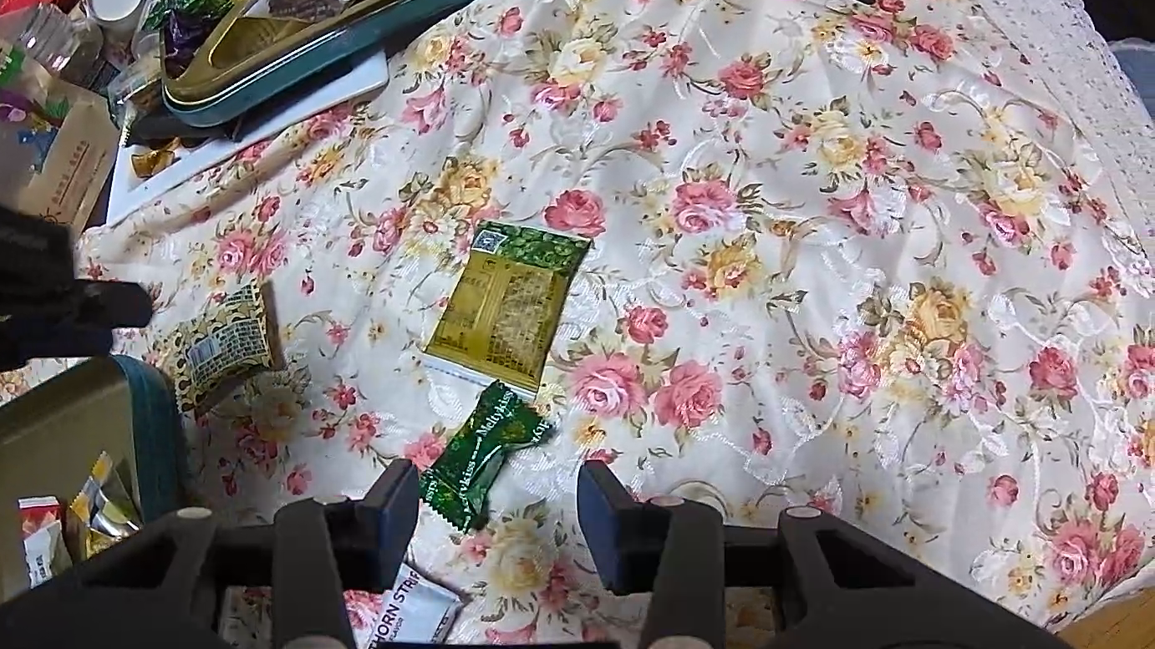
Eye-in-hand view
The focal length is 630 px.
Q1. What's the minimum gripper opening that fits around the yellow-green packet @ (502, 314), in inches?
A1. About 1.9 in.

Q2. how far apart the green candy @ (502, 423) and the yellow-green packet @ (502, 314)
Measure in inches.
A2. About 1.8 in.

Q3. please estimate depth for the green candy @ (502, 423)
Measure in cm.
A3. About 24.3 cm.

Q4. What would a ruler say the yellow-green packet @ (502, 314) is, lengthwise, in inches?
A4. About 2.7 in.

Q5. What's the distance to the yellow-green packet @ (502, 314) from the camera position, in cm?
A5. About 25.7 cm.

